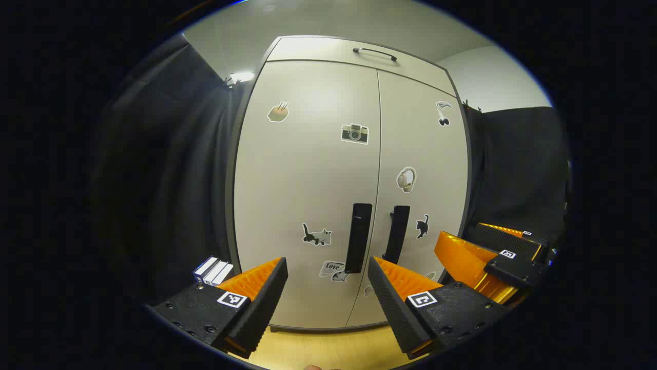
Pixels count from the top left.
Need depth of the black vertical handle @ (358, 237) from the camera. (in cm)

23.9cm.

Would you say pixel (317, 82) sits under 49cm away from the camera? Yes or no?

Yes.

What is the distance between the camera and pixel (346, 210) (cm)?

26.8cm.

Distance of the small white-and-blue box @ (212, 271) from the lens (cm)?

38.5cm.

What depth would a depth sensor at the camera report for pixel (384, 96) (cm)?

26.3cm.

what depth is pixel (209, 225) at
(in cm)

70.1cm.

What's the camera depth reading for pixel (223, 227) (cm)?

73.7cm.

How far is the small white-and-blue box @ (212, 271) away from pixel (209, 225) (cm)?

41.0cm.

